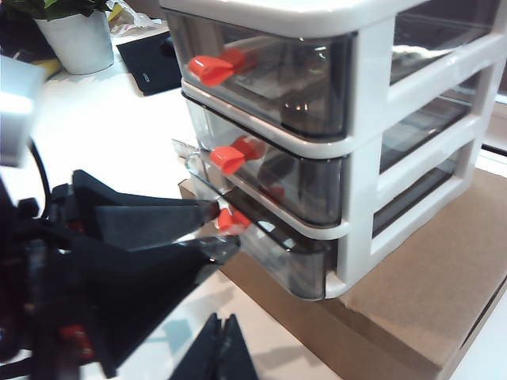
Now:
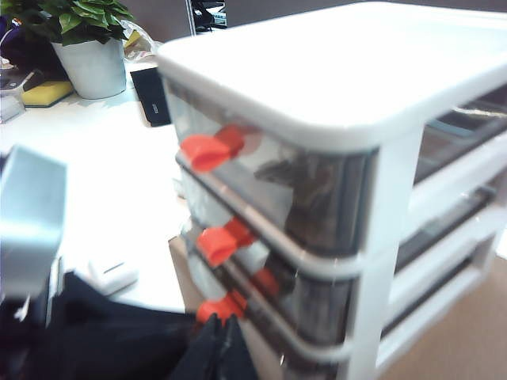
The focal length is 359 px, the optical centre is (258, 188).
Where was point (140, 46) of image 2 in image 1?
[123, 20]
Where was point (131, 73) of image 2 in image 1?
[118, 46]
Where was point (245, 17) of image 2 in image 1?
out of view
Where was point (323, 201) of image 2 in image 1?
[316, 89]
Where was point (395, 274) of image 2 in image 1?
[381, 170]
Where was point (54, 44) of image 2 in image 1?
[37, 21]
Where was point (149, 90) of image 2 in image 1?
[138, 60]
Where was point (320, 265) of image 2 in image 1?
[317, 147]
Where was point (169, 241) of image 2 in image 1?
[180, 183]
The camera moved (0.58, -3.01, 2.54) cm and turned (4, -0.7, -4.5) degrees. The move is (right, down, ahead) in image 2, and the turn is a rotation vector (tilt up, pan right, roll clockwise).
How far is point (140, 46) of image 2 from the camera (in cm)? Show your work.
Match in image 1: (123, 20)
Lens distortion: small
Corrected for the turn = (123, 20) rotated by (-4, 0.7, 4.5) degrees = (144, 41)
Disparity in y = 41 − 46 = -5 px, too small to triangulate
Depth ≈ 117.2 cm
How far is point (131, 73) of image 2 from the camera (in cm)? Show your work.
Match in image 1: (118, 46)
Lens distortion: small
Corrected for the turn = (118, 46) rotated by (-4, 0.7, 4.5) degrees = (137, 65)
Disparity in y = 65 − 73 = -8 px, too small to triangulate
Depth ≈ 95.7 cm
